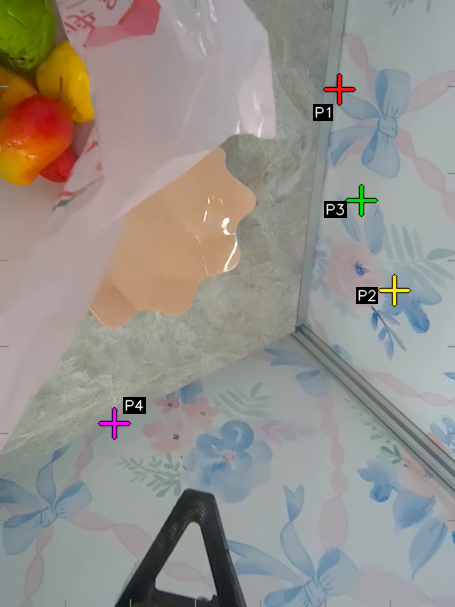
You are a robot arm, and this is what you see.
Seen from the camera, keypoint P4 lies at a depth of 84.5 cm.
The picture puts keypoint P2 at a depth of 68.5 cm.
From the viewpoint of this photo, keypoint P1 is 57.6 cm away.
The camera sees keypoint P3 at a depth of 64.9 cm.
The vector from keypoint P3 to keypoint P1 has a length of 16.7 cm.
